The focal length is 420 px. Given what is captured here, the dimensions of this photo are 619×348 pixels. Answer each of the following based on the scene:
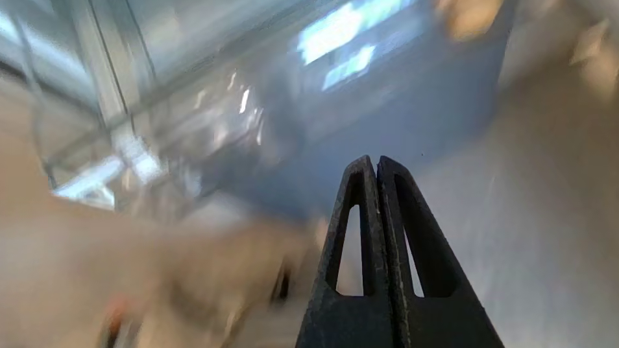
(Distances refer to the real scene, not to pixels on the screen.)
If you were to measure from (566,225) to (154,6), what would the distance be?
3.506ft

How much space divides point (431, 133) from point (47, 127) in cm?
72.8

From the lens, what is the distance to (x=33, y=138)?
23.79 inches

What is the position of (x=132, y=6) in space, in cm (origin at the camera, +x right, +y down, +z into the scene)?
(-19.9, -18.9, 49.3)

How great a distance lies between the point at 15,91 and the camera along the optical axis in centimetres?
52.9

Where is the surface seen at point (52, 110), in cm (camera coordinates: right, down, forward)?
(-33.2, -8.2, 57.2)

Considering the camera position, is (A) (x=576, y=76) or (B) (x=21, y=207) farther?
(A) (x=576, y=76)

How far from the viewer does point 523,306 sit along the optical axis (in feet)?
3.448

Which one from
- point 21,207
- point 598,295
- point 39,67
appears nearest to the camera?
point 39,67

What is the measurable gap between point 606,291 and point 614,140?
0.397 metres

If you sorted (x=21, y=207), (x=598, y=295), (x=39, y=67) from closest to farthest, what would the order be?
(x=39, y=67) < (x=21, y=207) < (x=598, y=295)

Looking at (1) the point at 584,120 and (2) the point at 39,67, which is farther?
(1) the point at 584,120

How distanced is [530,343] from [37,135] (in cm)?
113.4

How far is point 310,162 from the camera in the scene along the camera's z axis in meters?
0.835

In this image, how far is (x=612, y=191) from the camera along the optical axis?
41.20 inches

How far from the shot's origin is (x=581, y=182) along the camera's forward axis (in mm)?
1073

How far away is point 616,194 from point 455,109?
538mm

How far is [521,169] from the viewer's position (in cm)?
112.3

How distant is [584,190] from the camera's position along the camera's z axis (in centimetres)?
106.7

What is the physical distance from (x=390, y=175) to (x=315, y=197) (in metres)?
0.891

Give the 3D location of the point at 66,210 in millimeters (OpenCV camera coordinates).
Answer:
(-441, 67, 796)

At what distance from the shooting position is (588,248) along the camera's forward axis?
1.035 metres

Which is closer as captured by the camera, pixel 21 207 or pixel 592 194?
pixel 21 207
